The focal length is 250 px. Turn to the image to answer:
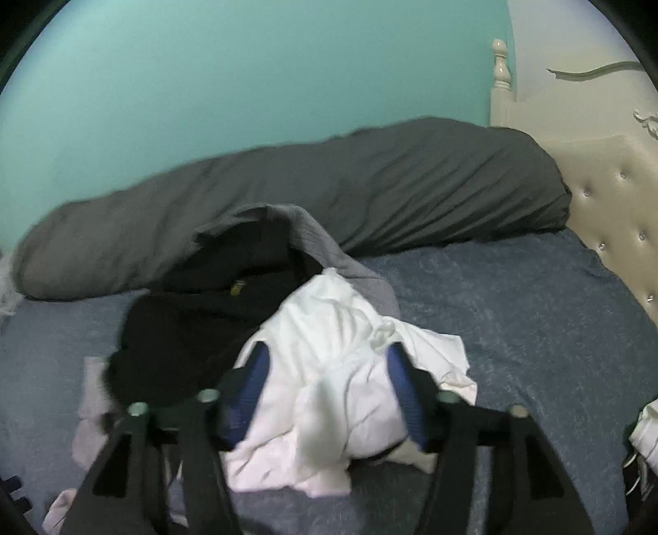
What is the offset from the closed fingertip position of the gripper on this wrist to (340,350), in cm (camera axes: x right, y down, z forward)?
(0.9, 1.7, 6.4)

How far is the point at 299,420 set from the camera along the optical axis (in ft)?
0.569

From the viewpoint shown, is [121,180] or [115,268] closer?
[115,268]

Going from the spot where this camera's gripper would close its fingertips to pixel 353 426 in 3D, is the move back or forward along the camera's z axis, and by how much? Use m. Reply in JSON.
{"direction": "forward", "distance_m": 0.032}

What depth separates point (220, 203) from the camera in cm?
39.5

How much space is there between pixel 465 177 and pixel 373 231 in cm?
20.5

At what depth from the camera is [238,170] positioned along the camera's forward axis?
427 mm

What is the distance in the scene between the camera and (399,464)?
187 mm

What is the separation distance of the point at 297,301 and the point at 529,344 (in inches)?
12.27

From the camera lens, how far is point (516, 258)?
0.373 m

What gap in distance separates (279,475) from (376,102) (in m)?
0.805

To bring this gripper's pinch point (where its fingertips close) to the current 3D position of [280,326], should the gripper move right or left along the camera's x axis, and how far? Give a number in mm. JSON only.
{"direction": "left", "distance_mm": 43}

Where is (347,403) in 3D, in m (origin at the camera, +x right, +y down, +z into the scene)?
(0.015, 0.087, 0.165)

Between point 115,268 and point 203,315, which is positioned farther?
point 115,268

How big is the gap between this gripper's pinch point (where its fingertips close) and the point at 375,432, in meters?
0.088

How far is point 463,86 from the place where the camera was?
53.3 cm

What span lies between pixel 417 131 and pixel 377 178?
0.140 meters

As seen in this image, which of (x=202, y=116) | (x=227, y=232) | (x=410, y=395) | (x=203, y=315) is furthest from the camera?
(x=202, y=116)

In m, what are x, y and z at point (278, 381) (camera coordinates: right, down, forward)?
(-0.038, 0.080, 0.188)

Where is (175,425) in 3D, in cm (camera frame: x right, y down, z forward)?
(-5.2, 5.0, 6.6)

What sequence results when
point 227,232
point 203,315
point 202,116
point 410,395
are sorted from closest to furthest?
point 410,395 < point 203,315 < point 227,232 < point 202,116

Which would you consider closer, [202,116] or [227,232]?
[227,232]

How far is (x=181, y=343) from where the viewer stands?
217mm

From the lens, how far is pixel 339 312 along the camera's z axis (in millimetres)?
227

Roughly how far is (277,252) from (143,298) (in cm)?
18.5

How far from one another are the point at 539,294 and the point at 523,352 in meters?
0.129

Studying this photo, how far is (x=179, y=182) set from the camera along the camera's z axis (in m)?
0.431
